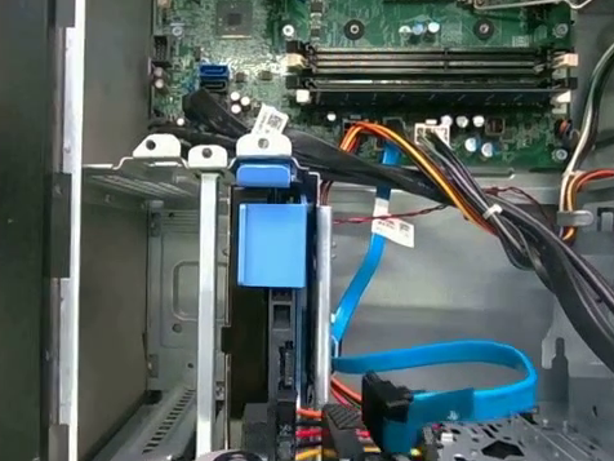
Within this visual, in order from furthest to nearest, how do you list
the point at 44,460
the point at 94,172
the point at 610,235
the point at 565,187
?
1. the point at 565,187
2. the point at 610,235
3. the point at 94,172
4. the point at 44,460

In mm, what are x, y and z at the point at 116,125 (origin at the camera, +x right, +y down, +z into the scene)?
(-87, -48, 226)

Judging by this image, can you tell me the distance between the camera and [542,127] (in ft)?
1.00

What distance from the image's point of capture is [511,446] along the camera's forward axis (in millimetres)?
278

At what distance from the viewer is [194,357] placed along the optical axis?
314 millimetres

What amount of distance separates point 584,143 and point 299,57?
166 mm

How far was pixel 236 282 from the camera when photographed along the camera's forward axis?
16.4 cm

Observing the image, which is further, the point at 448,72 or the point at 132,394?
the point at 448,72

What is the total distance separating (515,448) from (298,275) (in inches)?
7.36

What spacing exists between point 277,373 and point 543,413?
223 millimetres

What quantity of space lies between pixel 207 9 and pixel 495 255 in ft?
0.75

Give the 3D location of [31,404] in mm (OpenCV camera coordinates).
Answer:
(-81, 51, 143)

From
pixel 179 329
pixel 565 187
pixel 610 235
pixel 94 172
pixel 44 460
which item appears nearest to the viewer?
pixel 44 460

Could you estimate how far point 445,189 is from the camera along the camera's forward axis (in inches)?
9.80

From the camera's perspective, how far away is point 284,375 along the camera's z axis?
0.545ft

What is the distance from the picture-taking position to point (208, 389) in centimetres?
16.4

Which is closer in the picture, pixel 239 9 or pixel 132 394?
pixel 132 394

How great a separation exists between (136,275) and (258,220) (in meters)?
0.15

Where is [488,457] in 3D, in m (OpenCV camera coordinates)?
(0.090, 0.113, 0.262)

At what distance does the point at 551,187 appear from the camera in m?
0.31

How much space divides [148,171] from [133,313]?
0.405 ft

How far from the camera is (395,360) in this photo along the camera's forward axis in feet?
0.66

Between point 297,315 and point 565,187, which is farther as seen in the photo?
point 565,187
